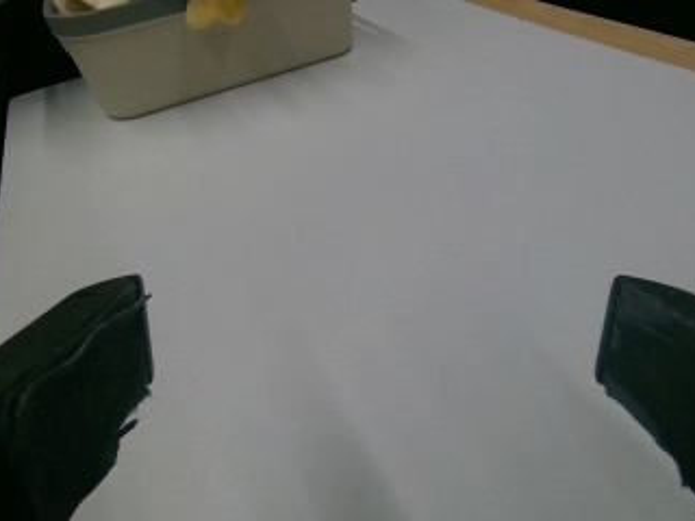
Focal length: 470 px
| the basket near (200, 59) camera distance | 16 in |
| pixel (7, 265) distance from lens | 11 in |
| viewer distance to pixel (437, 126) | 13 in |
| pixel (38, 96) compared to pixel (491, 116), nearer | Pixel (491, 116) |
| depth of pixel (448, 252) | 10 in |
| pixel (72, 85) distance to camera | 19 in |
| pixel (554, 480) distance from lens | 6 in |
